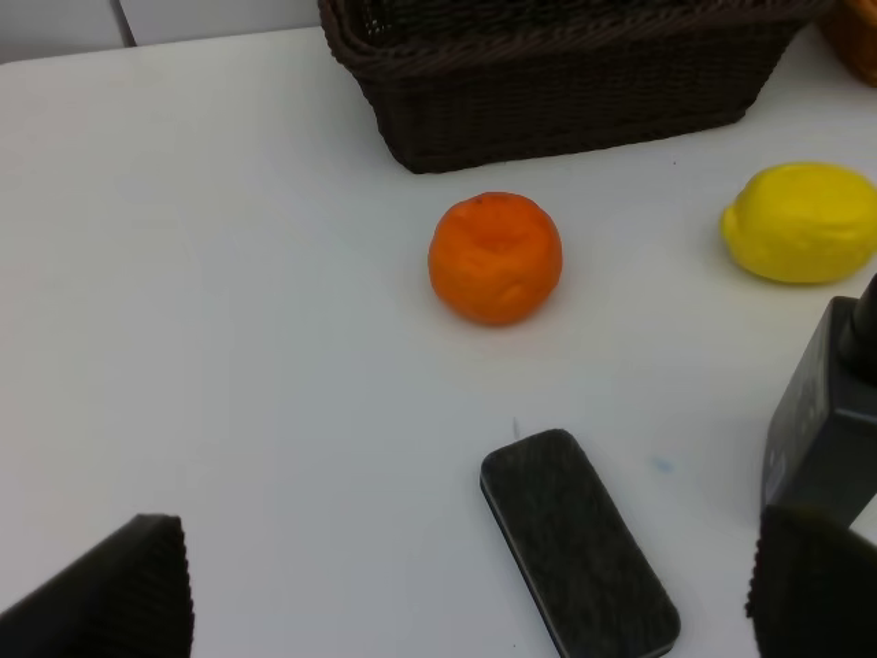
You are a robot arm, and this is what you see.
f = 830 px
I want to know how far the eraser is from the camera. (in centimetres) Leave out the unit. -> 39.9
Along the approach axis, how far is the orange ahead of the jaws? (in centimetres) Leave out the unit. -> 33.2
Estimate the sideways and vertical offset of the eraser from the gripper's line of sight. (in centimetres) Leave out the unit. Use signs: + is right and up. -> 6.0, -17.2
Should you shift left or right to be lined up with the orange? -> right
